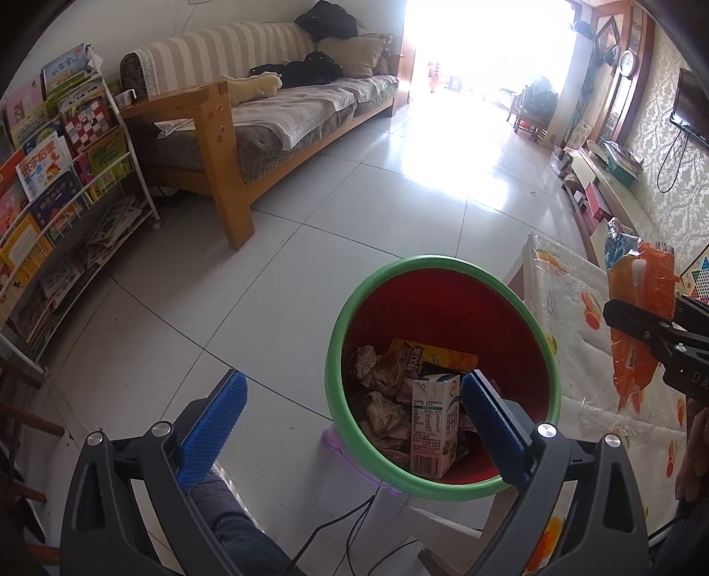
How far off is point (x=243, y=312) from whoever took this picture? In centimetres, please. 77.9cm
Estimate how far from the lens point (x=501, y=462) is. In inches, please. 2.7in
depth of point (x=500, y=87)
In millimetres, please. 3023mm
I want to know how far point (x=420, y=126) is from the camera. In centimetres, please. 185.7cm
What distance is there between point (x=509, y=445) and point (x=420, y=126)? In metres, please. 2.354m
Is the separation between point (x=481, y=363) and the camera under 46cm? yes
